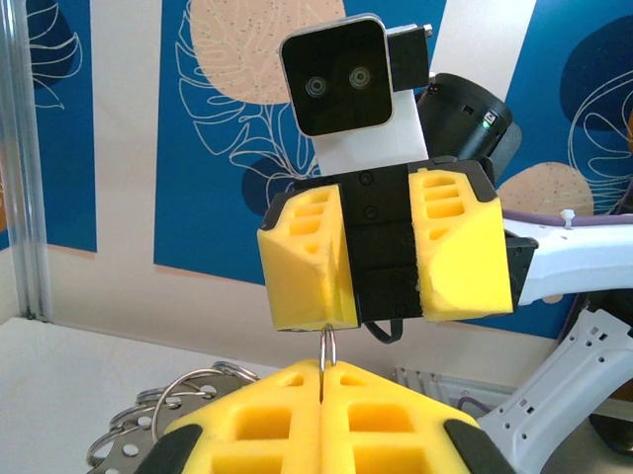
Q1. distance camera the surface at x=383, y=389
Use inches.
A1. 3.0 inches

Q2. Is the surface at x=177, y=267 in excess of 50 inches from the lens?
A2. No

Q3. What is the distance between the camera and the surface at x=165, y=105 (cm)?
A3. 63.4 centimetres

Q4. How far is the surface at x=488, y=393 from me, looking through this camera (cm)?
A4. 73.9 centimetres

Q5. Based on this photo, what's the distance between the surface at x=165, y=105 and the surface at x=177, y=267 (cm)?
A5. 29.1 centimetres

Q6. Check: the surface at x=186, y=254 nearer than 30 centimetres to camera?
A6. No

